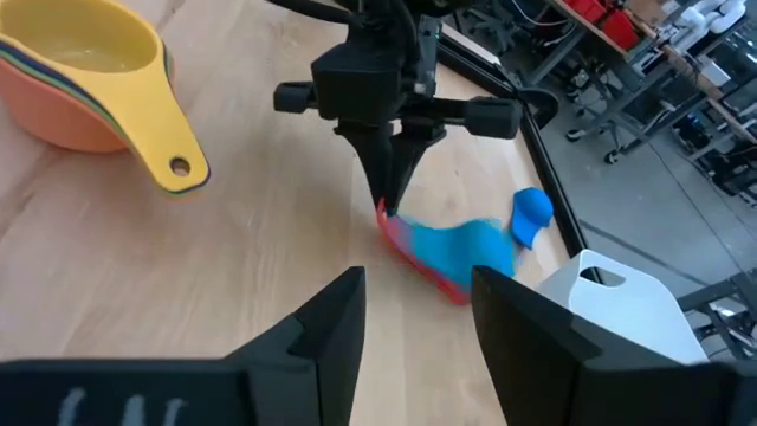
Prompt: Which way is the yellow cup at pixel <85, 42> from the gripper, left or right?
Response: Left.

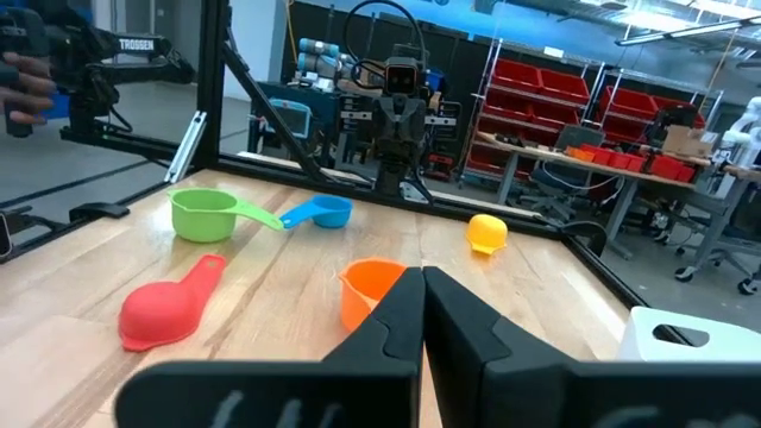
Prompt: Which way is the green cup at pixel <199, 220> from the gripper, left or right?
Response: Left.

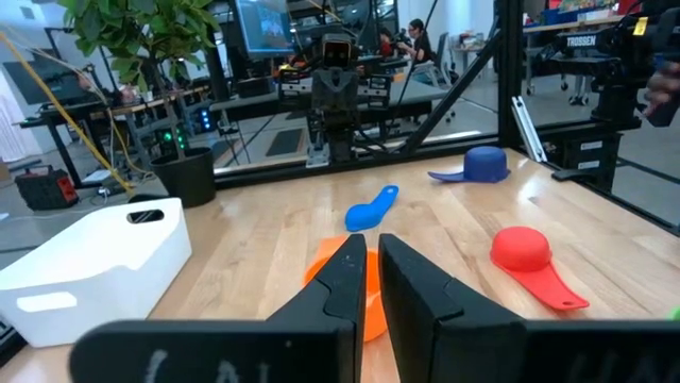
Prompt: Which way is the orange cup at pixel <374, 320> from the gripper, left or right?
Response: Right.

